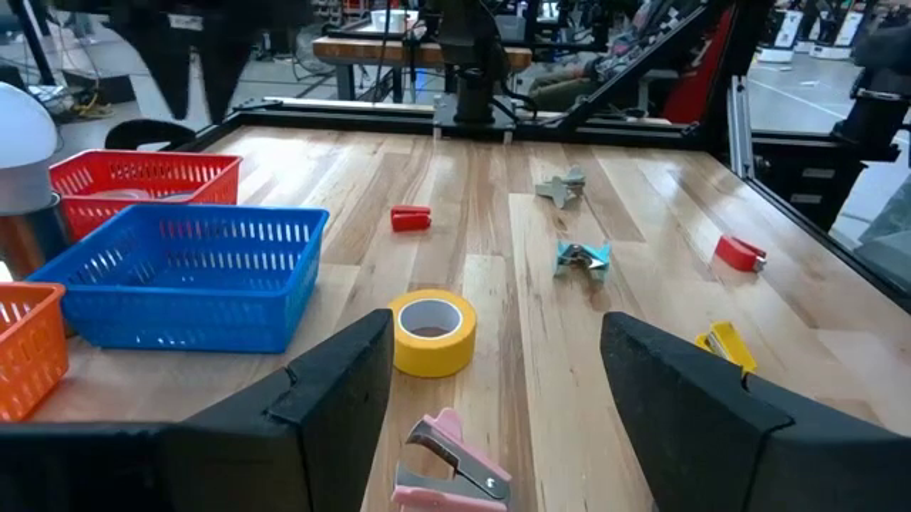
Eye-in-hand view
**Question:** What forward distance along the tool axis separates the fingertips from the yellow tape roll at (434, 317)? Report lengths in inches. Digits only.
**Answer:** 7.5

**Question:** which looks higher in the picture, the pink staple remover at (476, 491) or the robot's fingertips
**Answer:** the robot's fingertips

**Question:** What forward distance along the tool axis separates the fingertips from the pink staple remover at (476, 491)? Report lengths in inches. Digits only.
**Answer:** 2.8

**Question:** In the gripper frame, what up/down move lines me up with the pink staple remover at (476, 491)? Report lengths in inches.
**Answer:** down by 4.9

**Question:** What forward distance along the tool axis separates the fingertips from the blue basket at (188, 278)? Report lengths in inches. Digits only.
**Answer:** 9.7

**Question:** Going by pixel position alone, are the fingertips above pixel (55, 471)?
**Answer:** yes

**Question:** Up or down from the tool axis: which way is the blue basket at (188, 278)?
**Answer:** down

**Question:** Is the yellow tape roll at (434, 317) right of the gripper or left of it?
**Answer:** left

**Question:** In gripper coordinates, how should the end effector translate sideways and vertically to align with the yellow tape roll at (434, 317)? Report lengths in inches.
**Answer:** left by 1.1 / down by 3.6

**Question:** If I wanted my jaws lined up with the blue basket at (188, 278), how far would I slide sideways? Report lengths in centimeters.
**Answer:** left by 22.9

